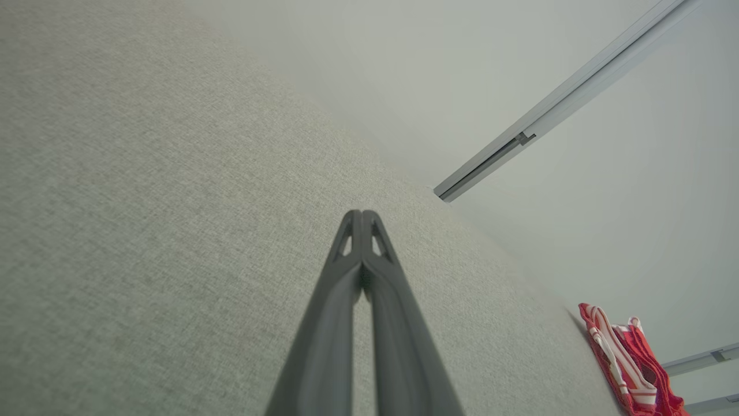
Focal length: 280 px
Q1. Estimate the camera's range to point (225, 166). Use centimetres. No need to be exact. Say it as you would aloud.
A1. twenty-one centimetres

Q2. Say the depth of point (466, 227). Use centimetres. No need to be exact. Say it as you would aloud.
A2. forty-four centimetres

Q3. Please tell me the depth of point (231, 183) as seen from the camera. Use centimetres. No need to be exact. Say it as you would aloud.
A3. twenty-one centimetres

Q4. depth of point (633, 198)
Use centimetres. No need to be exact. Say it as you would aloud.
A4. sixty-seven centimetres

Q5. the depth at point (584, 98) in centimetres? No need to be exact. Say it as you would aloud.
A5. fifty-eight centimetres

